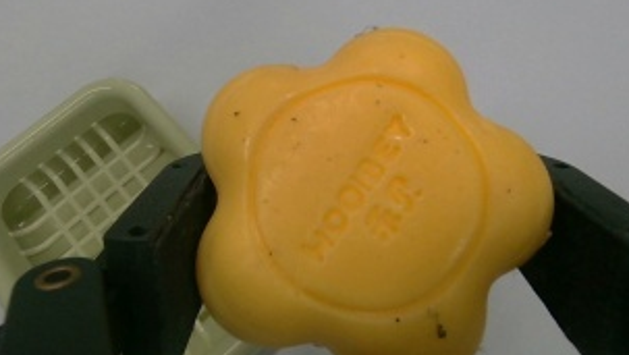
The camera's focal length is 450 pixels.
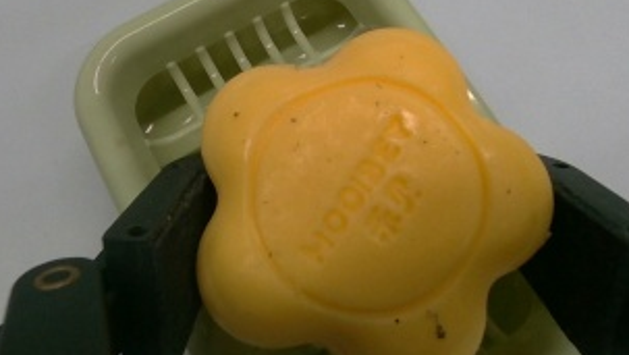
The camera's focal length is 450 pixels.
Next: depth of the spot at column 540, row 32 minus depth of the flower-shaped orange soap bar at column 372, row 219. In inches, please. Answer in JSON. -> {"estimate_in": 3.0}
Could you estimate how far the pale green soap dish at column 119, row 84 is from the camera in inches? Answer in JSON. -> {"estimate_in": 4.3}
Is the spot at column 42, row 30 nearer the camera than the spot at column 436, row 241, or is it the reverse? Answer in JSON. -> {"estimate": "spot at column 436, row 241"}
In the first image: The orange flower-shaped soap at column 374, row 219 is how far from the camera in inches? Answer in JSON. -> {"estimate_in": 2.7}
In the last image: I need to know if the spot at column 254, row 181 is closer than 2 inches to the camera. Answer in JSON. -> {"estimate": false}
